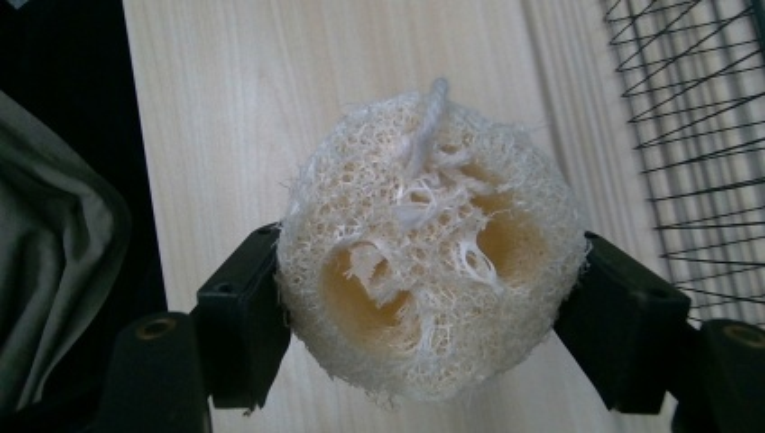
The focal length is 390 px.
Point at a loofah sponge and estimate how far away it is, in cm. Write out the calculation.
Pixel: (433, 244)
Endpoints: (347, 380), (500, 124)
Apparent size = √((500 − 347)² + (380 − 124)²) = 298 px
Actual size ≈ 5.4 cm
Distance from the camera = focal length × actual size / apparent size = 390 × 5.4 / 298 = 7.1 cm
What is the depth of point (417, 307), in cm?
6.8
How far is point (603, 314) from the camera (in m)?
0.072
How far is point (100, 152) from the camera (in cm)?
30.6
